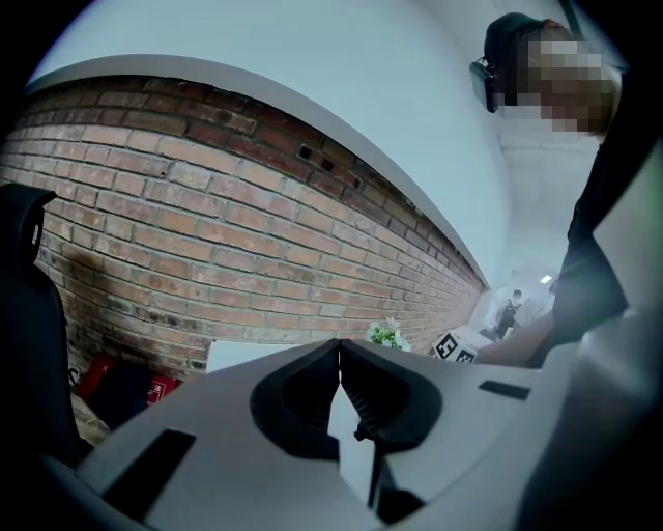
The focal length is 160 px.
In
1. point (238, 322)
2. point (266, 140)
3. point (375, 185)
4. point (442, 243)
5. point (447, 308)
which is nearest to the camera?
point (266, 140)

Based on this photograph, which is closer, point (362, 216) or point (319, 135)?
point (319, 135)

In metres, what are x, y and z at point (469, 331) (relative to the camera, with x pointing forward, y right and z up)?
(1.557, 1.766, -0.865)

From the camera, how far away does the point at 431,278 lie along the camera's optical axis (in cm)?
91.6

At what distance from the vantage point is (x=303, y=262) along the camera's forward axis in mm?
489

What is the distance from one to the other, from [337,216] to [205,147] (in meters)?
0.427

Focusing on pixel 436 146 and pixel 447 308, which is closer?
pixel 436 146

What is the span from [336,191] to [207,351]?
2.247 feet

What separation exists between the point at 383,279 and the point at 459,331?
1604 mm

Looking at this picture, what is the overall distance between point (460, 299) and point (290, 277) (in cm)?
182.6

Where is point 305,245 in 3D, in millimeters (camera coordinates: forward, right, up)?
(476, -88, 61)

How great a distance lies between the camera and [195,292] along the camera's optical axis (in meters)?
0.355

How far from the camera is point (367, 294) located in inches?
26.15

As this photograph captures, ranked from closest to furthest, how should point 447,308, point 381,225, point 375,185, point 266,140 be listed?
point 266,140 → point 375,185 → point 381,225 → point 447,308

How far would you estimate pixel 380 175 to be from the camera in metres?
0.530

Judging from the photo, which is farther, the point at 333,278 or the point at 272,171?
the point at 333,278

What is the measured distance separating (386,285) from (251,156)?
28.11 inches

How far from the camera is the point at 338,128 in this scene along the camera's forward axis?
1.029 feet

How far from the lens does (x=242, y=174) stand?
0.340 m

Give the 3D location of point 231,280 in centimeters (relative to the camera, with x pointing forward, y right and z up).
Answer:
(39.8, -29.1, -4.5)

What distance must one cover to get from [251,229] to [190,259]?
18.9 centimetres

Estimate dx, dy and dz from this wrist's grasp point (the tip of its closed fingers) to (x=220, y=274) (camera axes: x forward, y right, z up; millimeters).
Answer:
(269, -324, 27)

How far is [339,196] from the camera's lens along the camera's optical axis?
482 millimetres

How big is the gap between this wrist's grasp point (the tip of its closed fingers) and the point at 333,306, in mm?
497

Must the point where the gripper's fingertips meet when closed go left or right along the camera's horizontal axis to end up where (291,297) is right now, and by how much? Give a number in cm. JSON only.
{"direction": "left", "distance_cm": 14.7}

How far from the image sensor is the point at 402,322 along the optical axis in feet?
2.917

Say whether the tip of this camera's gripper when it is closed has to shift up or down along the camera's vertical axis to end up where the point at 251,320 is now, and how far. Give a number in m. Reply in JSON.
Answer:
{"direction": "down", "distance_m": 0.128}
